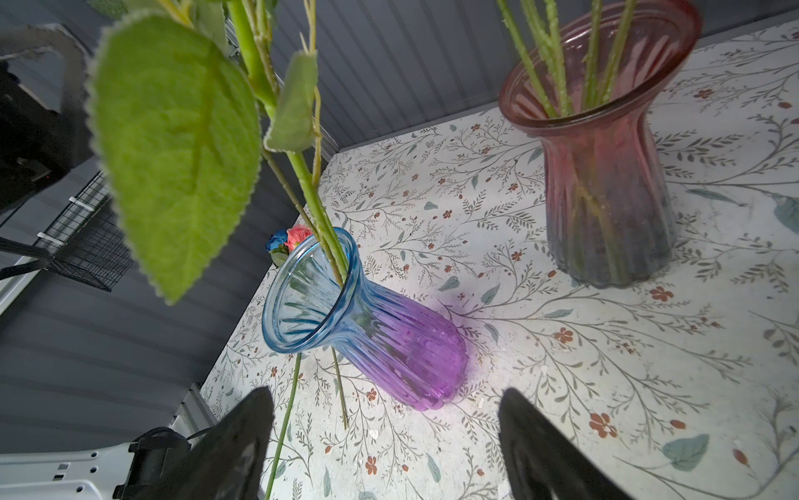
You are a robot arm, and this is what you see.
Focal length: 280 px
Which sideways move, left or right, lines the gripper up with the rose-red vase at column 609, row 205? Right
Moving the rose-red vase at column 609, row 205 horizontally to reach the stem at column 276, row 461: right or left? Left
Would you say the stem at column 276, row 461 is farther from the viewer than the rose-red vase at column 609, row 205, or closer to the viewer? Farther
On the screen, to get to the stem at column 276, row 461, which vertical direction does the rose-red vase at column 609, row 205 need to take? Down
